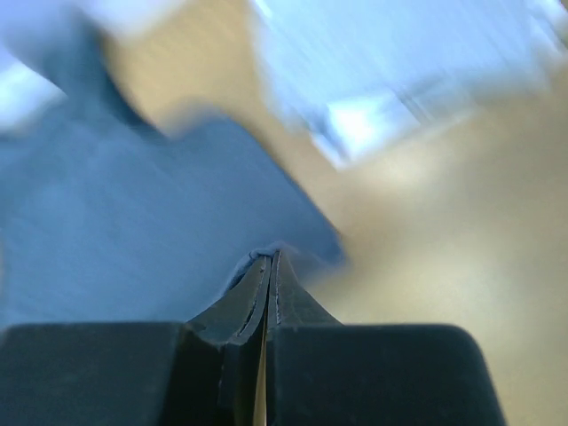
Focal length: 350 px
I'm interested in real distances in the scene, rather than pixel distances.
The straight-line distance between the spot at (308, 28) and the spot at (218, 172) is 16.6cm.
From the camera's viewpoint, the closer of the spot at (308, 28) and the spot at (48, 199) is the spot at (308, 28).
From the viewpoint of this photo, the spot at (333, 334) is 3.3cm away.
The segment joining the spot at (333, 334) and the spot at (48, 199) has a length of 50.1cm.
